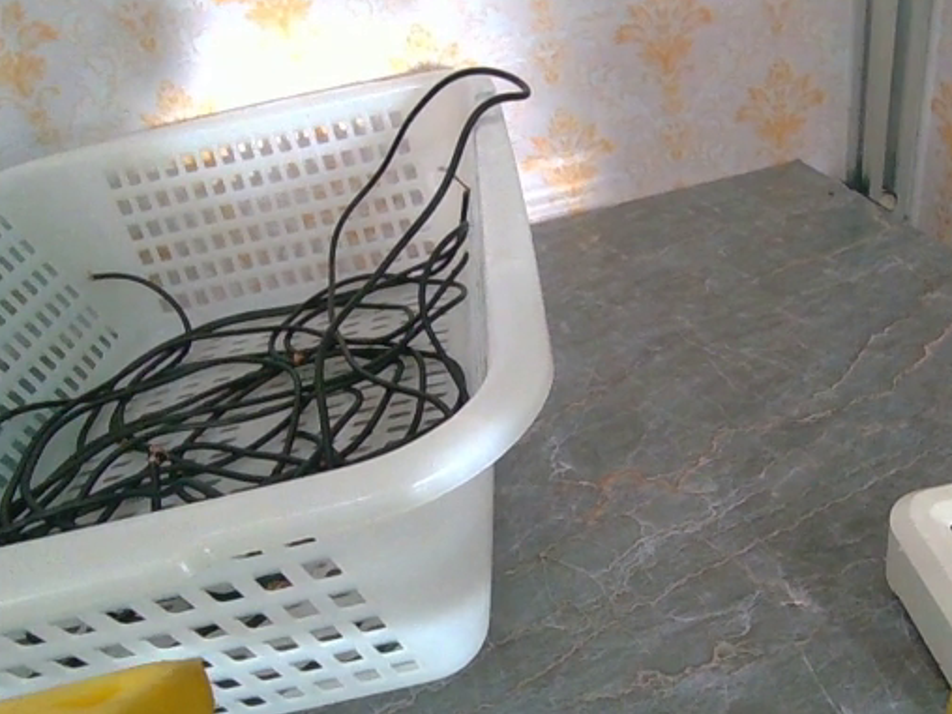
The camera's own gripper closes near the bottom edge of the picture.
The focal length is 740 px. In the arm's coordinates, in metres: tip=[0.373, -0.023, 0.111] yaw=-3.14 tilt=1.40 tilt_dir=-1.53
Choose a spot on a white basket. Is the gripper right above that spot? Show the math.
White basket: at (328, 587)
Going straight down, the gripper lands: below the image
Offset right in the image ≈ -0.056 m
Offset up in the image ≈ 0.045 m
Image right, in the arm's axes = (cos(yaw), sin(yaw)) = (cos(-3.14), sin(-3.14)) = (-1.000, -0.002)
Image up, in the arm's axes = (-sin(yaw), cos(yaw)) = (0.002, -1.000)
Move = offset right × image right + offset up × image up = -0.056 × (-1.000, -0.002) + 0.045 × (0.002, -1.000) = (0.056, -0.045) m
Goal = tip + move = (0.373, -0.023) + (0.056, -0.045) = (0.429, -0.068) m
Distance to move = √(0.056² + (-0.045)²) = 0.072 m
Lined up (within 0.02 m)? 0.072 ≥ 0.02, so no
